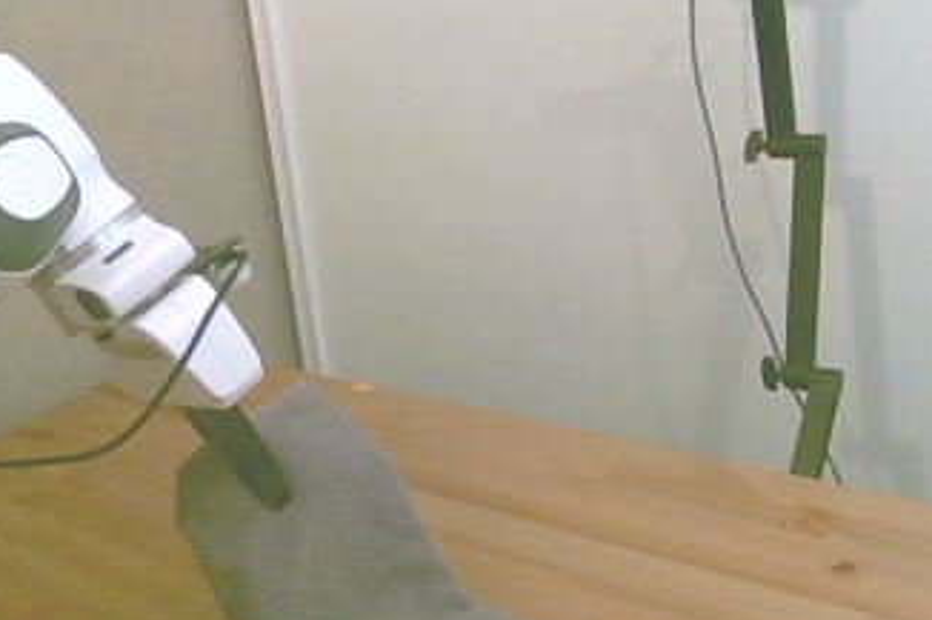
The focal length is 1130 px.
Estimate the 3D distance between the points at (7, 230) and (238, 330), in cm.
14.6
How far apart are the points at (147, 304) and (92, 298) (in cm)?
3.2
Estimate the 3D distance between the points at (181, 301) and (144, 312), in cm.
2.2
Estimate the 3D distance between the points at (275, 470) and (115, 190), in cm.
21.6
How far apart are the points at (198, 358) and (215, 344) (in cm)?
1.3
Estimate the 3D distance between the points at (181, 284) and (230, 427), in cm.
12.3
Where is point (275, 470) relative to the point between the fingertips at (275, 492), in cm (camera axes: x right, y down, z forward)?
0.1, -1.8, -1.0
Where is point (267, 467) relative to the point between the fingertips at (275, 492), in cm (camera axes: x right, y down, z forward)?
-0.5, -2.1, -1.4
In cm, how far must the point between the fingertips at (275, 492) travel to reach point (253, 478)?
2.8
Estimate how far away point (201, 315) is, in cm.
66.0
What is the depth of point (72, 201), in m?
0.650
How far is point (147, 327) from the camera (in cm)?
65.2
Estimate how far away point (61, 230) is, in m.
0.640
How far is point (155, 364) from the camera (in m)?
0.716
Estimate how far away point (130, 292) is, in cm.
65.2
